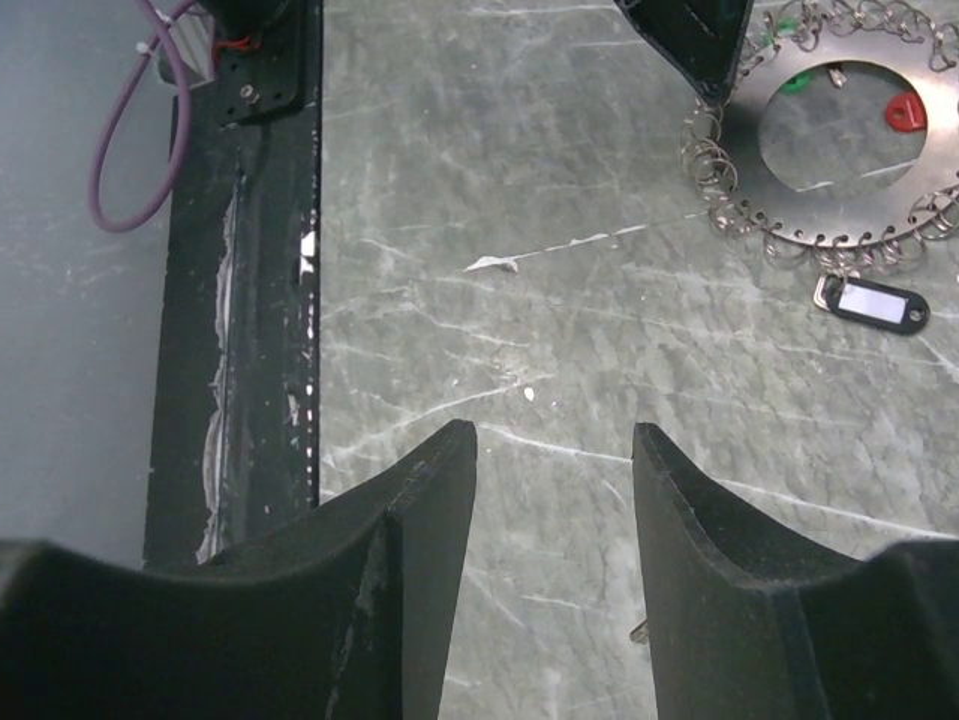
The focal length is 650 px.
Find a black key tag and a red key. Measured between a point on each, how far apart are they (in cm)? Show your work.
Black key tag: pixel (869, 303), depth ≈ 32.4 cm
Red key: pixel (905, 111), depth ≈ 35.0 cm
Gap in the image plane ≈ 11.1 cm
Depth gap = 35.0 - 32.4 = 2.6 cm
Straight-line distance = √(gap in the image plane² + depth gap²) = √(11.1² + 2.6²) = 11.4 cm
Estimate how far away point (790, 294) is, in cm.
34.0
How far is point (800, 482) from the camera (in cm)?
31.3
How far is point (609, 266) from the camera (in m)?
0.371
